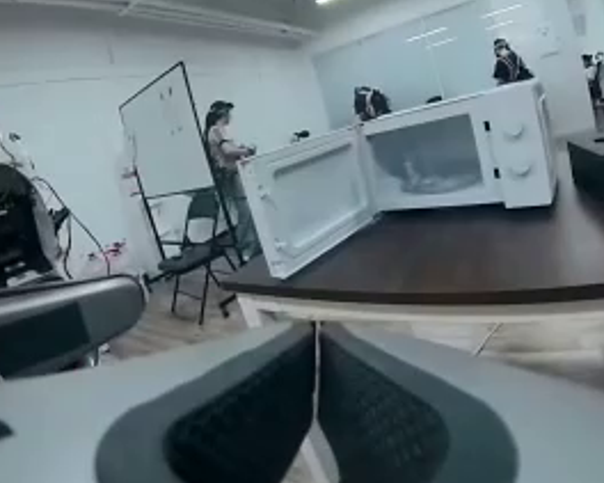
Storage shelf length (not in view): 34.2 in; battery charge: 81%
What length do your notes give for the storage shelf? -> 34.2 in
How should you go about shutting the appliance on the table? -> Push the door's free edge gently around its hinge until it latches, without shoving the appliance along the table.
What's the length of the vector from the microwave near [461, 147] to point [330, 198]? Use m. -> It comes to 0.32 meters.
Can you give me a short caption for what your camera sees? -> Gripper facing an open microwave on a table
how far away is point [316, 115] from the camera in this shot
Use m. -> Estimated at 5.80 meters.
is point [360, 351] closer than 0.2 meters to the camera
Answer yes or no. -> Yes
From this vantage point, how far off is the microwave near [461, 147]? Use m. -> The microwave near [461, 147] sits about 0.72 meters away.
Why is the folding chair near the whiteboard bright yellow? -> It isn't yellow; it's dark, close to black.
